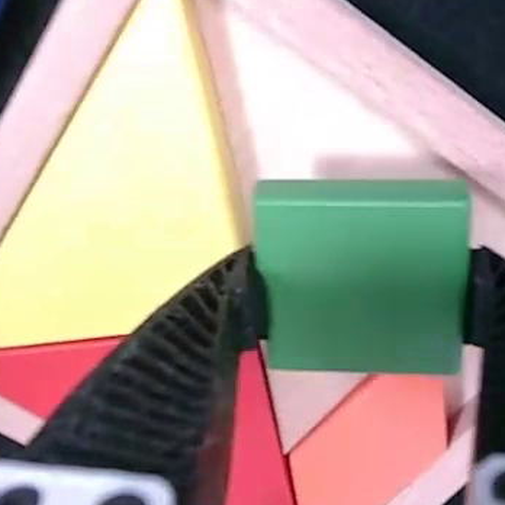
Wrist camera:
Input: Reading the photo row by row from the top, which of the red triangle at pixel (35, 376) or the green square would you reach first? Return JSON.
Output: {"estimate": "the green square"}
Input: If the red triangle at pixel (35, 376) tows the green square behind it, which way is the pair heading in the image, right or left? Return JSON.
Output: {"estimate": "left"}
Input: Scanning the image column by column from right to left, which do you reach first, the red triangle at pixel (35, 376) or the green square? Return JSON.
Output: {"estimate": "the green square"}
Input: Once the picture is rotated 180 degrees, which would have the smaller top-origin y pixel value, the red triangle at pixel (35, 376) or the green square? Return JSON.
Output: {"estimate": "the red triangle"}
